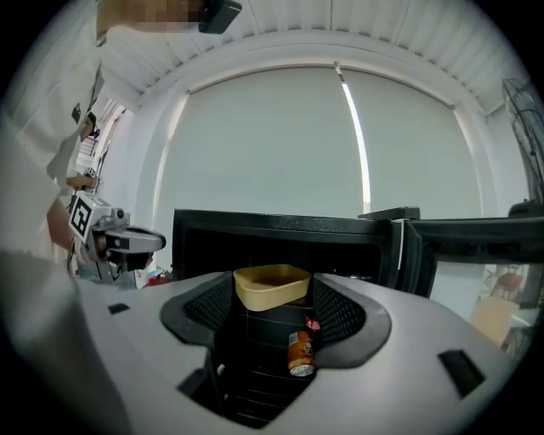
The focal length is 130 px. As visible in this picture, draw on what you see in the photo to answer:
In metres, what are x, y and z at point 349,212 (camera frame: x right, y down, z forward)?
(0.458, -0.012, 0.690)

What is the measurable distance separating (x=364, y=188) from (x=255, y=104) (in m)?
1.043

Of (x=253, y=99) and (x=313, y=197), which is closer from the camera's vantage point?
(x=313, y=197)

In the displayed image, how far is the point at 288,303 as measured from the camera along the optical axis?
0.798ft

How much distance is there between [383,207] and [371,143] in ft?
1.474

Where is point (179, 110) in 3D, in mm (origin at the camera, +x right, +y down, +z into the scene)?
(-1084, -1232, 1054)

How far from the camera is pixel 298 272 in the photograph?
0.312 m

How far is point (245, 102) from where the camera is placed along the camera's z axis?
890 mm

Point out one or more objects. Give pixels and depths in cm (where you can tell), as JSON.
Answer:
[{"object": "container", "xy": [272, 287]}, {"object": "fridge", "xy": [280, 225], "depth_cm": 17.3}]

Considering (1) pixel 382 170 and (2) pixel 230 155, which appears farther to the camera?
(2) pixel 230 155

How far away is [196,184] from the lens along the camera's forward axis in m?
0.907

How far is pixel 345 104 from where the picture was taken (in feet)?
2.396

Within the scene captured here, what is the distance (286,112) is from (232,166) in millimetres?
582

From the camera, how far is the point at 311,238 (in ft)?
0.541

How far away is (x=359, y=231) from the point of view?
15.5cm

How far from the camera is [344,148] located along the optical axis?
719 mm

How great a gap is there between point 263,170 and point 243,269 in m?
0.670
